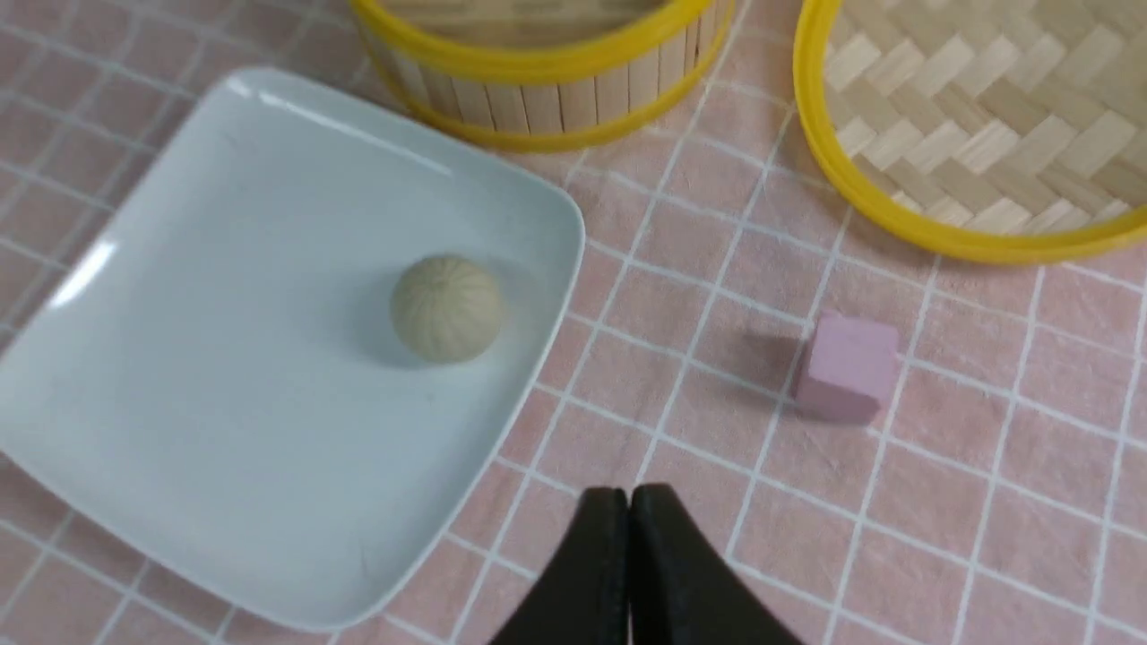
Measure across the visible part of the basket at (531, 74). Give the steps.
Physical size ≈ 17.8 cm
Opposite edges: (381, 76), (700, 76)
Size in pixels = 700 − 381 = 319 px
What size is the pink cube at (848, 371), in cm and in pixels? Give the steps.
Physical size ≈ 4.9 cm
Opposite edges: (835, 421), (863, 319)
Size in pixels = √((863 − 835)² + (421 − 319)²) = 106 px
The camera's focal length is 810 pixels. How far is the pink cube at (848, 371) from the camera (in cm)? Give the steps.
Distance from the camera = focal length × physical size / size in pixels = 810 × 4.9 / 106 = 37.4 cm
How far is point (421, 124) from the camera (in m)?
0.45
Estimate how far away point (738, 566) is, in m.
0.36
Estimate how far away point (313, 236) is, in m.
0.44
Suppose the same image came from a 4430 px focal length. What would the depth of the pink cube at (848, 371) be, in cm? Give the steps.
Distance from the camera = focal length × physical size / size in pixels = 4430 × 4.9 / 106 = 204.8 cm
